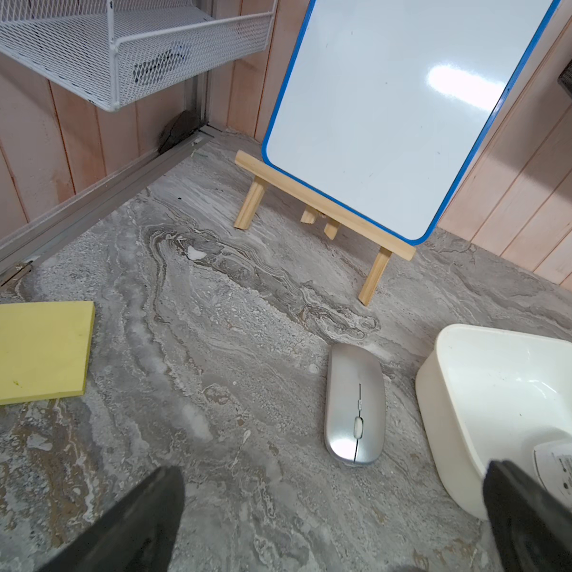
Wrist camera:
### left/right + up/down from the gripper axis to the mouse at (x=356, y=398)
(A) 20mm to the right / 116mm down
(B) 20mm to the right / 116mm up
A

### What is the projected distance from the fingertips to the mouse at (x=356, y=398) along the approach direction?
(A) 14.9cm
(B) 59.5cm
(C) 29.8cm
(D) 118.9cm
A

